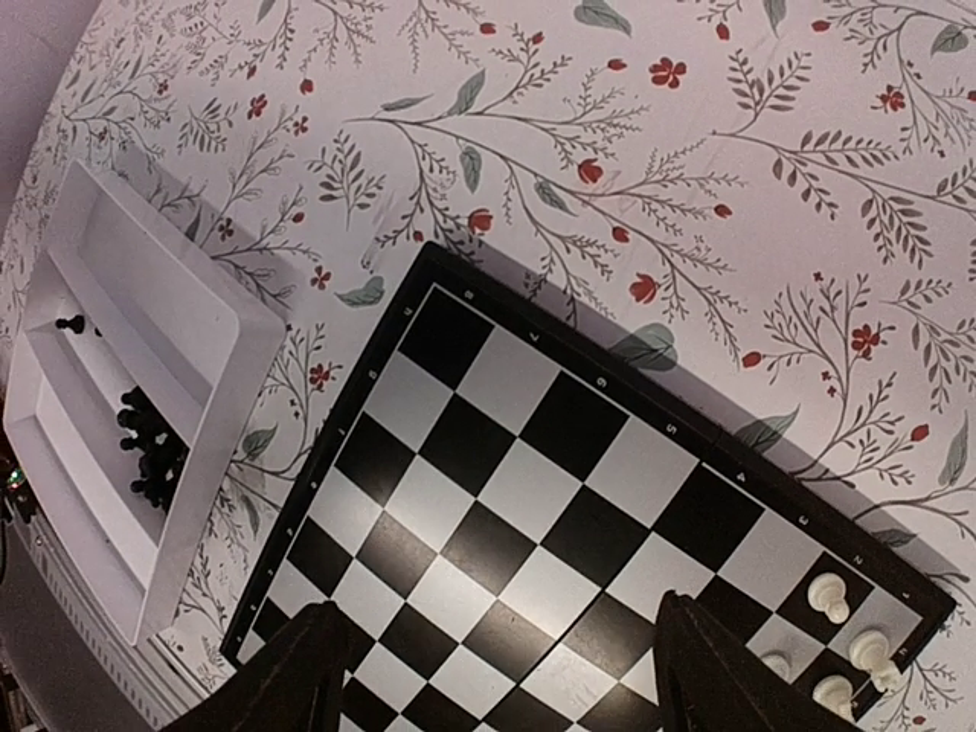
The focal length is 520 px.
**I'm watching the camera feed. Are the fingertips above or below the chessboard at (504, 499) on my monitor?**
Below

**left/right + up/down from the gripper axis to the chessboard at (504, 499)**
Right by 0.5cm, down by 4.9cm

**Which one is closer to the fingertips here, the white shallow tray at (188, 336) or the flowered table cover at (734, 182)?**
The flowered table cover

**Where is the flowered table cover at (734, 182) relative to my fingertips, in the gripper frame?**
Right by 10.0cm, up by 7.4cm, forward by 14.1cm

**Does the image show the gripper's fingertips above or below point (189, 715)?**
Above

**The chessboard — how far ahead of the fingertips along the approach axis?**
Around 9.9cm

